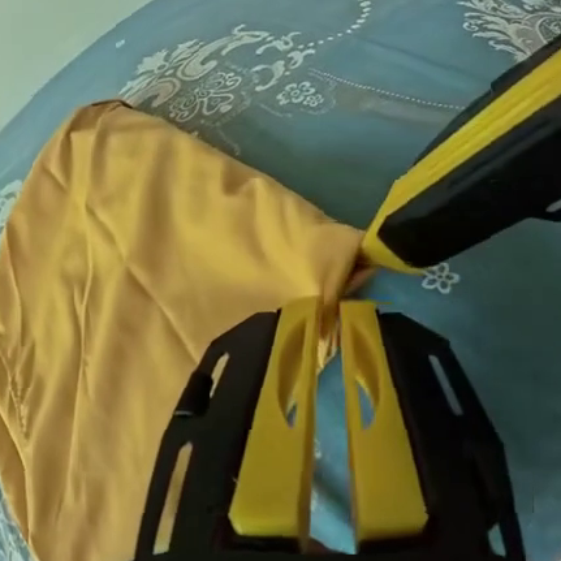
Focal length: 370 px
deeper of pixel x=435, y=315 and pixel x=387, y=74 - Pixel x=387, y=74.
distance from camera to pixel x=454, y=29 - 42.9 cm.
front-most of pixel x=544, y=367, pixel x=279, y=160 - Pixel x=544, y=367.
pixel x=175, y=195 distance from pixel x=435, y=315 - 27.9 cm.
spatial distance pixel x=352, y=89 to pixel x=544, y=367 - 38.1 cm.
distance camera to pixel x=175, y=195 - 37.2 cm.
